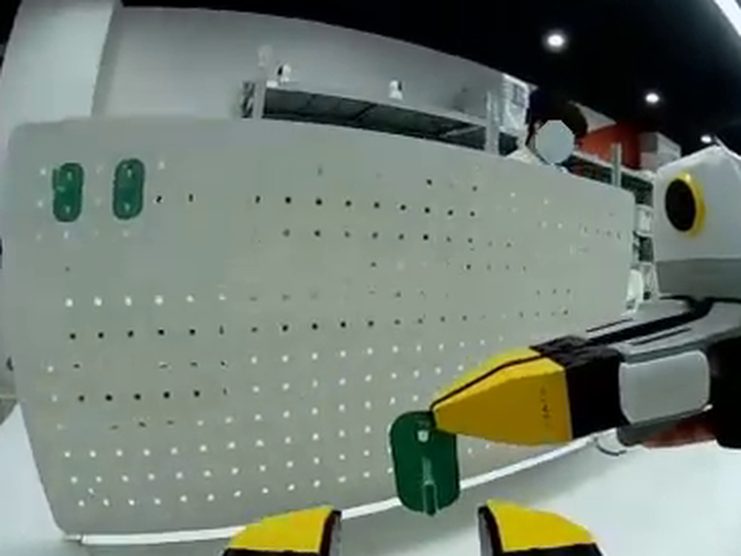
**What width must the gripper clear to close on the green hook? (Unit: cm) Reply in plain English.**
Approximately 2.4 cm.

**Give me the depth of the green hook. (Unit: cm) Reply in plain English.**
Approximately 14.7 cm.

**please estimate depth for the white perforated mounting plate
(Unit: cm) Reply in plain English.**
I'd estimate 35.5 cm.

